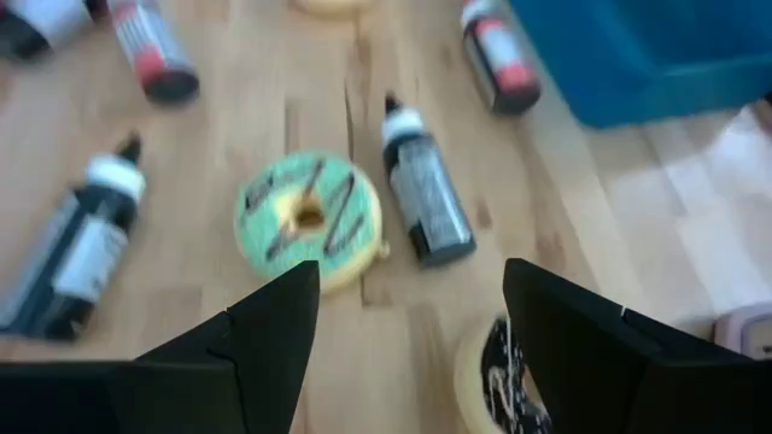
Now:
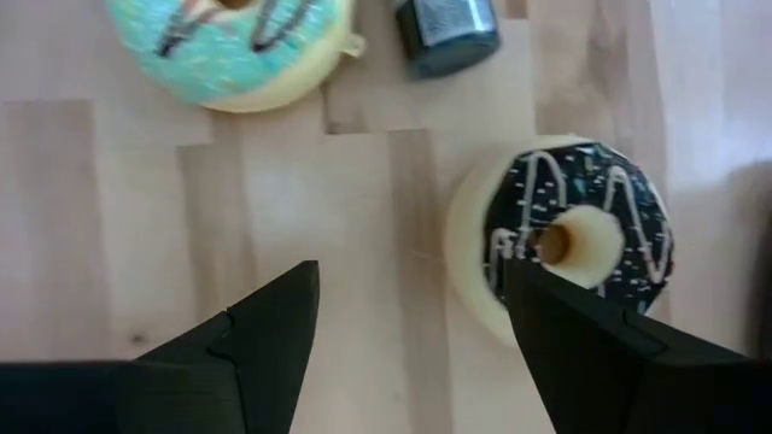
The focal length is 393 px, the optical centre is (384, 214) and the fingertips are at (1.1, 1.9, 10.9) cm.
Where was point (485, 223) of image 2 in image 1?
[482, 365]
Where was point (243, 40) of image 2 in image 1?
[318, 248]
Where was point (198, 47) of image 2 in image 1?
[291, 253]
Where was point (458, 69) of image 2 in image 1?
[450, 262]
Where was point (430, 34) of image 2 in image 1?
[432, 243]
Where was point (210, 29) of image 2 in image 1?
[299, 242]
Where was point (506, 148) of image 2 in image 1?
[489, 314]
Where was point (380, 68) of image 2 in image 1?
[398, 264]
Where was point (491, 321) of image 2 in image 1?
out of view
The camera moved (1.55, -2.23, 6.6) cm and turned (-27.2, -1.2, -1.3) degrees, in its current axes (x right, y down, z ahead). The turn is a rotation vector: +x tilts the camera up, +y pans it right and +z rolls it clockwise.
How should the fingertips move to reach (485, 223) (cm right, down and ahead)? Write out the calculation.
Match in image 1: (482, 365)
Lens distortion: small
Corrected for the turn = (482, 365) rotated by (27.2, 1.2, 1.3) degrees = (483, 174)
Parallax in y = 174 - 223 = -49 px
Pixels from centre = 174 - 214 = -40 px
Depth = (focal length * move down - pixels from centre * move ahead) / parallax = (393 * (-2.23) - (-40) * 6.6) / (-49) = (-876.39 - (-264)) / (-49) = -612.39 / (-49) = 12.5 cm
Right of the camera = (x - centre x) * depth / focal length = (485 - 384) * 12.5 / 393 = 3.2 cm
Down from the camera = (y - centre y) * depth / focal length = (223 - 214) * 12.5 / 393 = 0.3 cm
From the fingertips = (right, down, depth) - fingertips = (3.2, 0.3, 12.5) - (1.1, 1.9, 10.9) = (2.1, -1.6, 1.6) cm
Is that point where the fingertips would close? no
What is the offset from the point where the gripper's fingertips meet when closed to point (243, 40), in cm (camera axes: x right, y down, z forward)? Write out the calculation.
Match in image 1: (318, 248)
Lens distortion: small
Corrected for the turn = (318, 248) rotated by (27.2, 1.2, 1.3) degrees = (323, 52)
Parallax in x = 323 - 243 = 80 px
Pixels from centre = 323 - 384 = -61 px
Depth = (focal length * move right - pixels from centre * move ahead) / parallax = (393 * 1.55 - (-61) * 6.6) / 80 = (609.15 - (-402.6)) / 80 = 1011.75 / 80 = 12.6 cm
Right of the camera = (x - centre x) * depth / focal length = (243 - 384) * 12.6 / 393 = -4.5 cm
Down from the camera = (y - centre y) * depth / focal length = (40 - 214) * 12.6 / 393 = -5.6 cm
From the fingertips = (right, down, depth) - fingertips = (-4.5, -5.6, 12.6) - (1.1, 1.9, 10.9) = (-5.6, -7.5, 1.7) cm
Is that point where the fingertips would close? no
